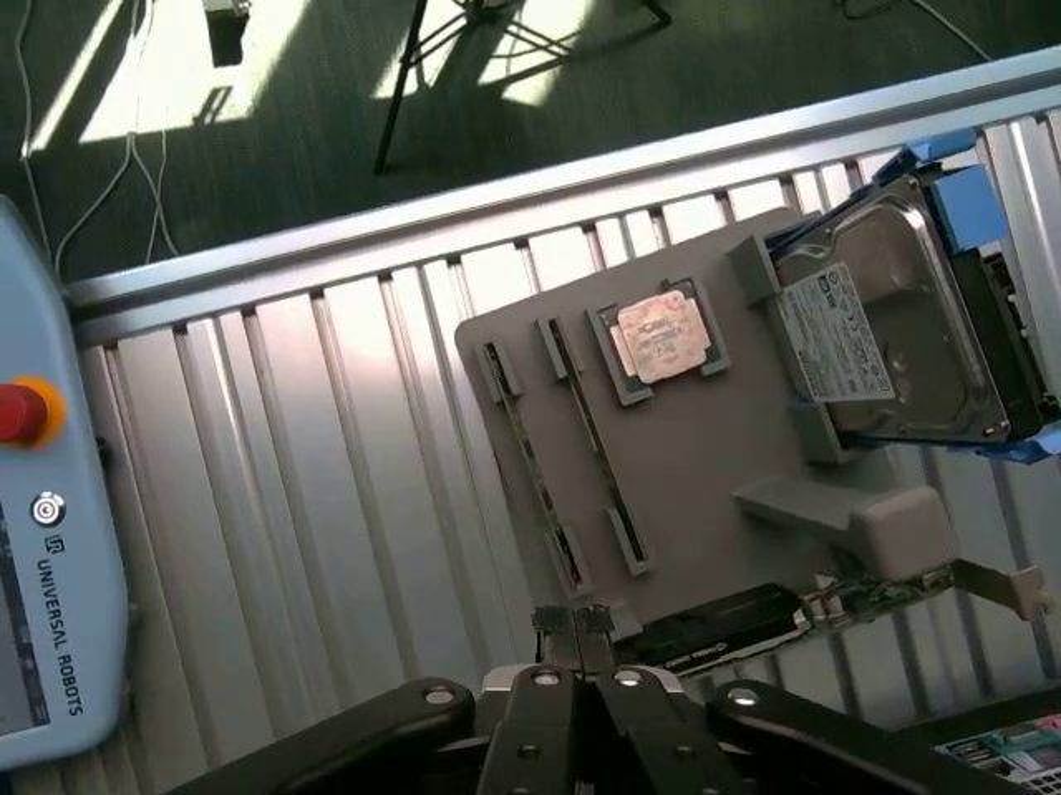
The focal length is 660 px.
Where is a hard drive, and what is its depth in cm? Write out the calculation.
Pixel: (904, 330)
Edge pixels: (855, 204), (943, 441)
Size in pixels = √((943 - 855)² + (441 - 204)²) = 253 px
Real size ≈ 10.1 cm
Distance from the camera = focal length · real size / size in pixels = 660 · 10.1 / 253 = 26.3 cm
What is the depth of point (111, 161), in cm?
121.4
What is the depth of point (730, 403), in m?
0.366
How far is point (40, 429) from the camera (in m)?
0.320
